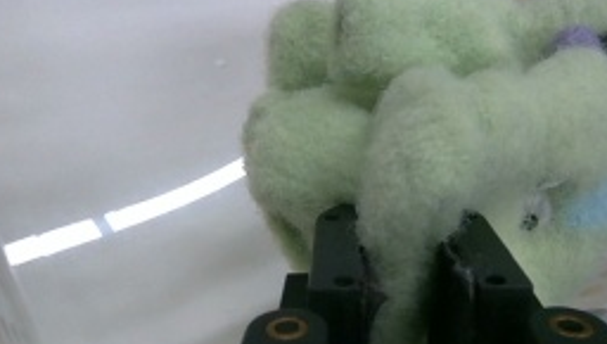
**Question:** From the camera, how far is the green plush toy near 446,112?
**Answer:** 80 millimeters

